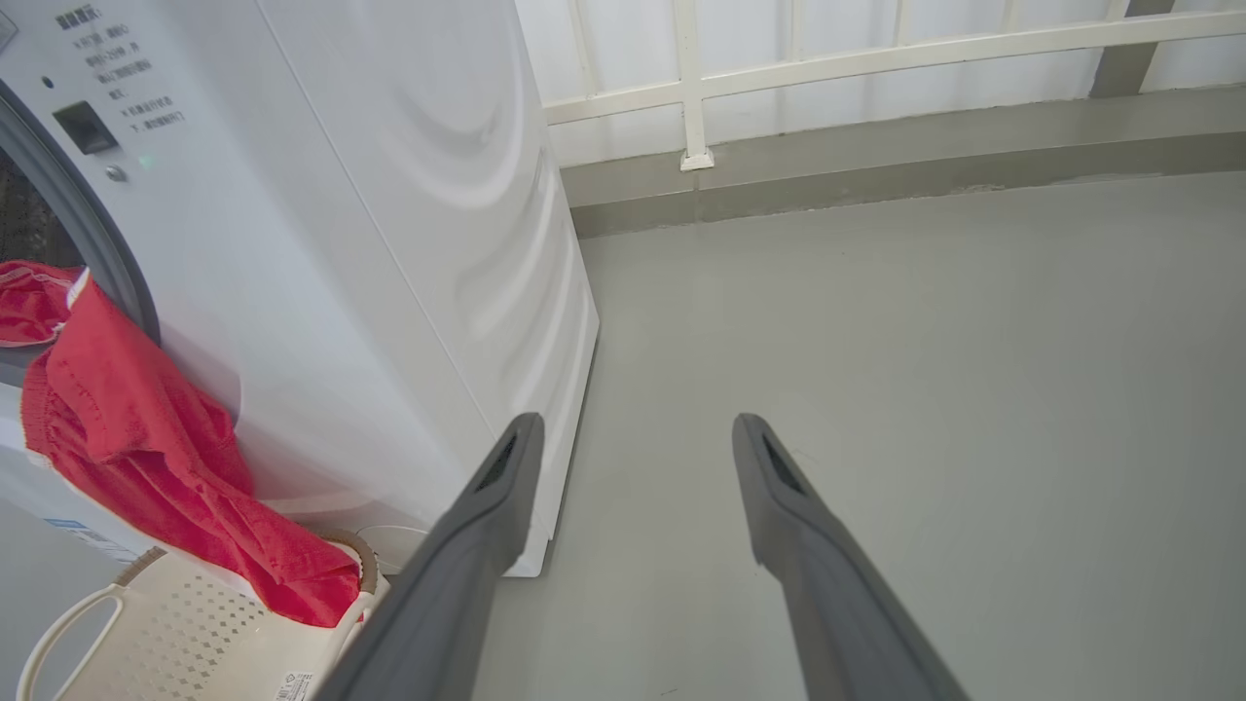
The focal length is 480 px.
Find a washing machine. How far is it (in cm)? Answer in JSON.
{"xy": [278, 157], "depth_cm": 21.3}
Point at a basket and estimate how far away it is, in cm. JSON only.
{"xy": [192, 644], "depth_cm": 45.5}
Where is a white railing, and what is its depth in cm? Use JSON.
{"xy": [1117, 30], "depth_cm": 75.6}
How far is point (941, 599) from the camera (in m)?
0.396
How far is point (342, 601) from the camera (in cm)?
36.1
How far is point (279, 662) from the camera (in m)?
0.462
